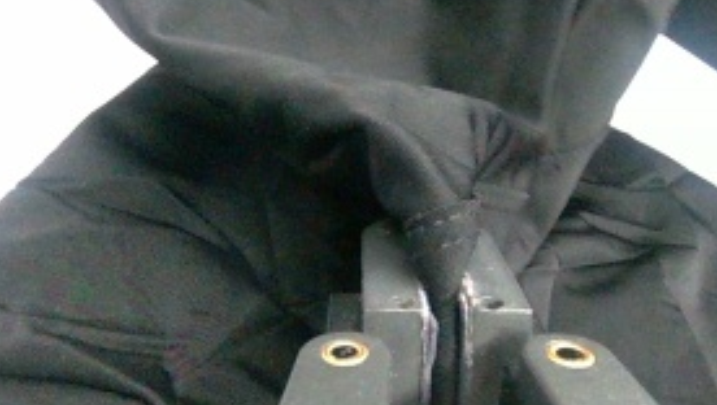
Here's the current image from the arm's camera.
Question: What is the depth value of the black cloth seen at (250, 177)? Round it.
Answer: Estimated at 13 cm.

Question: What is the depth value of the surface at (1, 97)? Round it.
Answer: Estimated at 14 cm.

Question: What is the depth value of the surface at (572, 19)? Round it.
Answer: Estimated at 15 cm.

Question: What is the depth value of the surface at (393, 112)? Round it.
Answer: Estimated at 10 cm.

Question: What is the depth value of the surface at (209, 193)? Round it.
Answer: Estimated at 13 cm.

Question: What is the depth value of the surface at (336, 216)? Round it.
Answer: Estimated at 13 cm.

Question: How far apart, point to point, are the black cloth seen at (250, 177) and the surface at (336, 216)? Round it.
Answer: Straight line: 2 cm.

